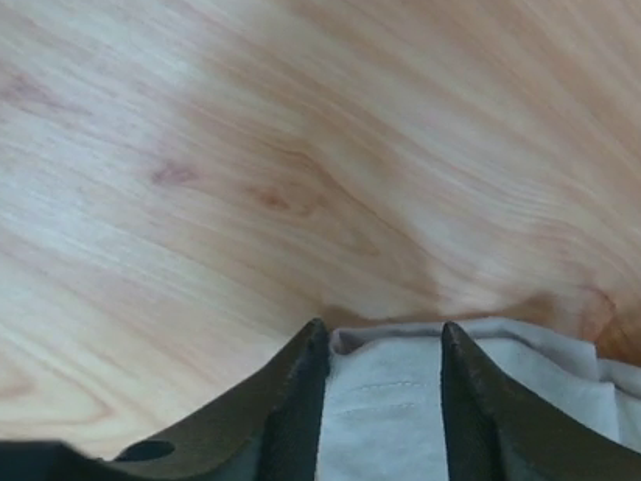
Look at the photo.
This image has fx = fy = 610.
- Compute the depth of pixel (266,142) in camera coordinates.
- That's 13.2 centimeters.
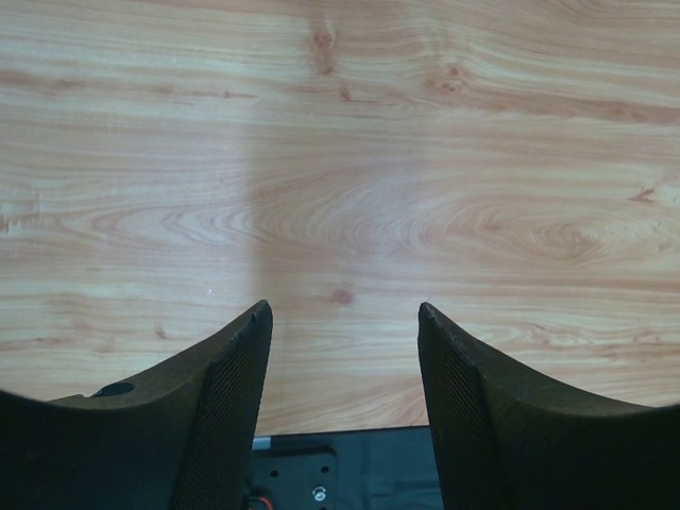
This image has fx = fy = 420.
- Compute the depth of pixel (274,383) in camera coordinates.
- That's 31.5 centimeters.
